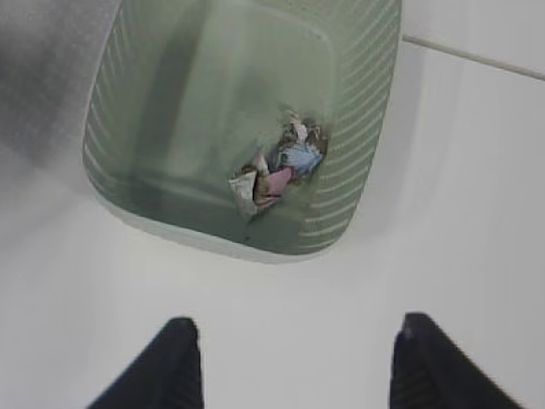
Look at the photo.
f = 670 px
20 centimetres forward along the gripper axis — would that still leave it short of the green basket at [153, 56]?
yes
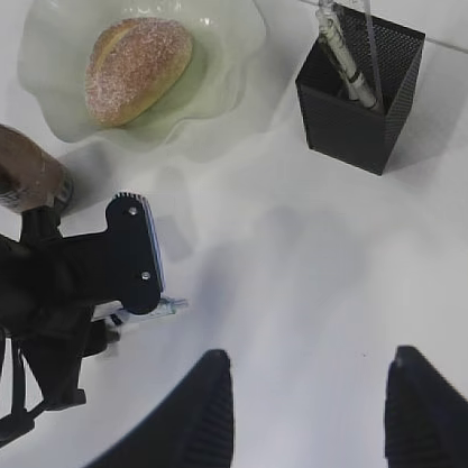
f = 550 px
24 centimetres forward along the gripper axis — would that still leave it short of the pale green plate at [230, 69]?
yes
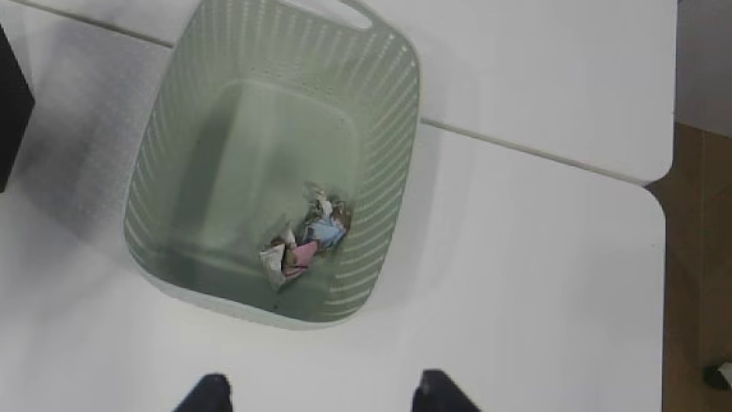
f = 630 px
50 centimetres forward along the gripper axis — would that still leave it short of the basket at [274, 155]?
no
